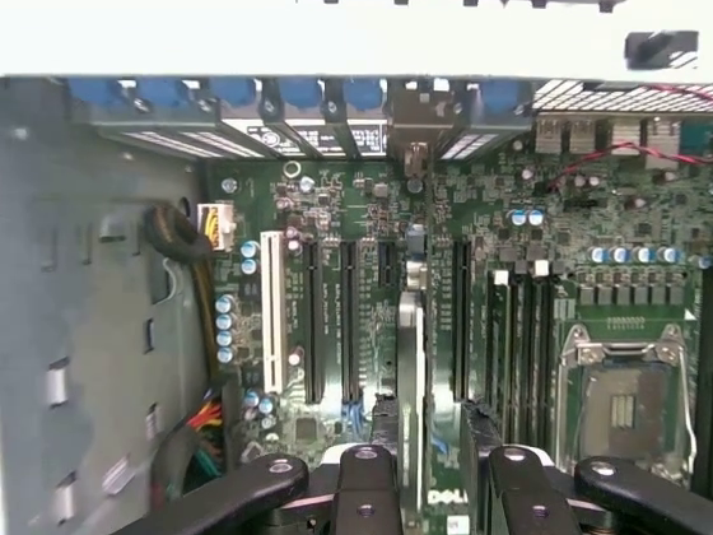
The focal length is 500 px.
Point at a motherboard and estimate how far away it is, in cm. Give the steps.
Position in the image: (541, 271)
Endpoints: (224, 371), (702, 312)
Size in the image = √((702 - 224)² + (371 - 312)²) = 482 px
Actual size ≈ 27.4 cm
Distance = focal length · actual size / size in the image = 500 · 27.4 / 482 = 28.4 cm
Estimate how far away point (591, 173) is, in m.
0.275
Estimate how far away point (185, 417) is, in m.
0.237
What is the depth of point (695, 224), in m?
0.283
